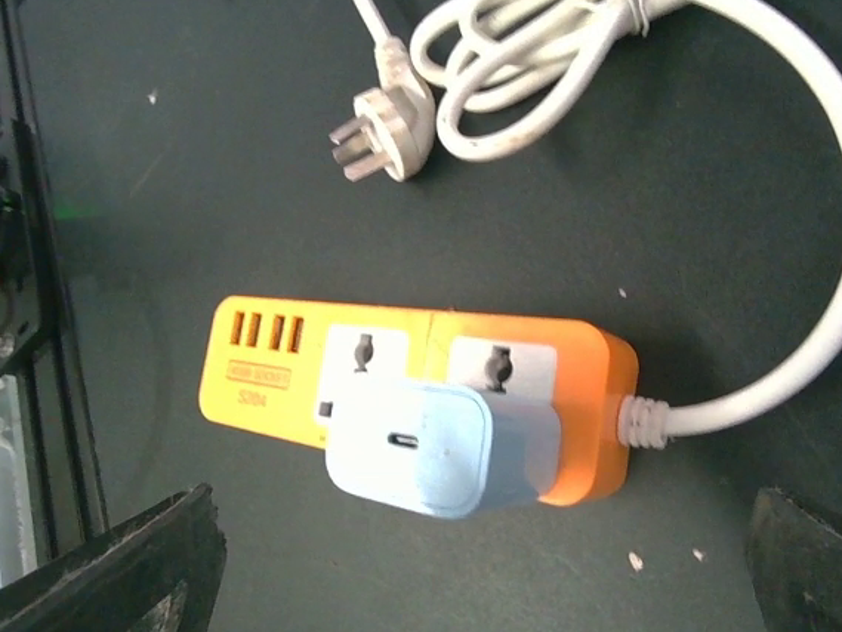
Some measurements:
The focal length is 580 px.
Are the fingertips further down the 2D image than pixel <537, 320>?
yes
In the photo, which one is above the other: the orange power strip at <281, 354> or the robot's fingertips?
the orange power strip at <281, 354>
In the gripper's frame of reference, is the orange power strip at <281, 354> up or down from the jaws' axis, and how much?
down 1.1 inches
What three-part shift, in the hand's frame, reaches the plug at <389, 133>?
left 1.3 inches, up 1.6 inches and forward 5.7 inches
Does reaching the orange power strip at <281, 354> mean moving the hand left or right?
left
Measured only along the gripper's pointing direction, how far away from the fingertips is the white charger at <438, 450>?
roughly 1.0 inches
